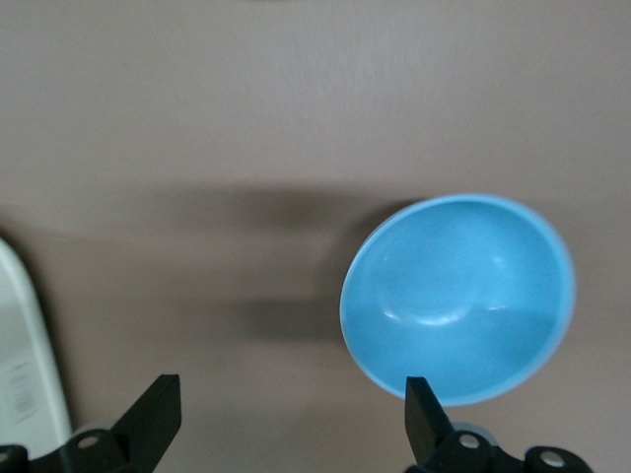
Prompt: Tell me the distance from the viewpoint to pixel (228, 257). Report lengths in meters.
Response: Pixel (228, 257) sits about 0.268 m away.

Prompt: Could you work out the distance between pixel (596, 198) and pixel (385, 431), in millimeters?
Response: My estimate is 233 mm.

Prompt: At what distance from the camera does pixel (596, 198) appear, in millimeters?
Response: Looks like 253 mm.

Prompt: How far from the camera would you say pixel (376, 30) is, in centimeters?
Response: About 22.4 cm.

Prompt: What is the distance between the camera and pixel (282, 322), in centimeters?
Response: About 28.3 cm from the camera.

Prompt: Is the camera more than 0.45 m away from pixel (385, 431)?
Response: Nope.

